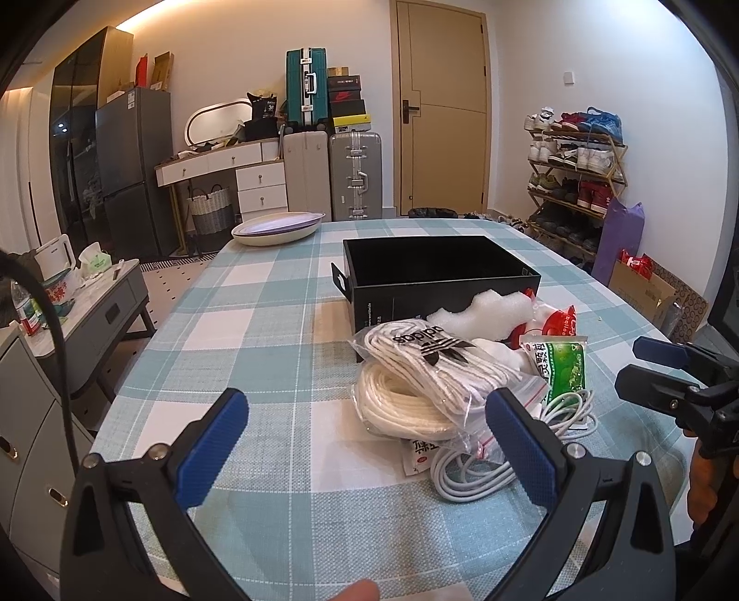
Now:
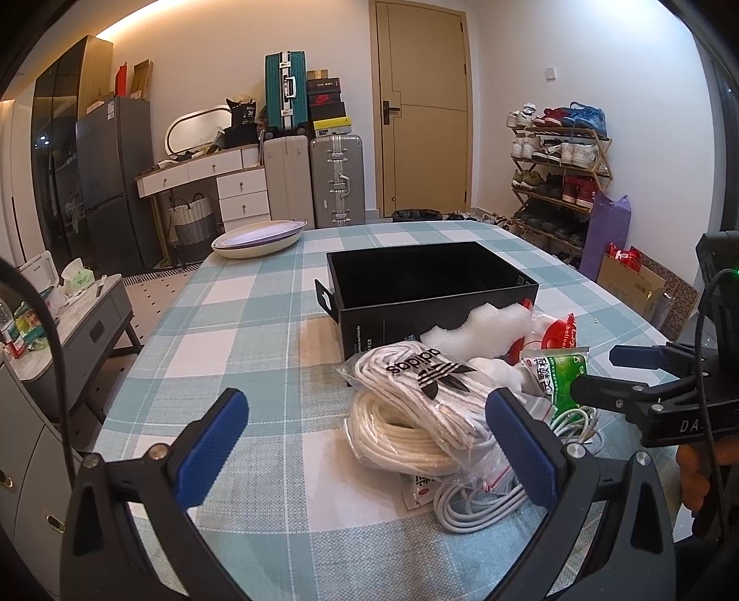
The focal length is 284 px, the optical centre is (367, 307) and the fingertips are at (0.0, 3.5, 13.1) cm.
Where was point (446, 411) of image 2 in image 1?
[445, 376]
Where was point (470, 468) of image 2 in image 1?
[466, 431]
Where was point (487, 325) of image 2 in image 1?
[490, 310]
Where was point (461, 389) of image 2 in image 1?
[460, 361]
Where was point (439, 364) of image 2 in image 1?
[441, 339]
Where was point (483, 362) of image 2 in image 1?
[484, 342]
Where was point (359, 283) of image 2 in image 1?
[372, 265]
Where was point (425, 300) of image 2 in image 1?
[432, 283]
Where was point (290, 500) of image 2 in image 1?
[295, 462]
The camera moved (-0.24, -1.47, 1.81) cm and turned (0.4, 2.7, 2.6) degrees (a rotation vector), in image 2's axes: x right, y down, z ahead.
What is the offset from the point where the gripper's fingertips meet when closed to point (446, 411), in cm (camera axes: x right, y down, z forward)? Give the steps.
In image 1: (445, 376)
Lens distortion: too large to triangulate
Depth ≈ 13.3 cm
Right of the camera ≈ 4.0 cm
Down from the camera ≈ 5.2 cm
Offset = (right, down, depth) - fingertips = (4.0, 5.2, 13.3) - (0.0, 3.5, 13.1) = (4.0, 1.7, 0.2) cm
Is that point where the fingertips would close? maybe
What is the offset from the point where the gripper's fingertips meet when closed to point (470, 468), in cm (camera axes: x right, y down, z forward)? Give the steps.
In image 1: (466, 431)
Lens distortion: too large to triangulate
Depth ≈ 11.9 cm
Right of the camera ≈ 5.2 cm
Down from the camera ≈ 8.0 cm
Offset = (right, down, depth) - fingertips = (5.2, 8.0, 11.9) - (0.0, 3.5, 13.1) = (5.2, 4.5, -1.2) cm
Is that point where the fingertips would close? no
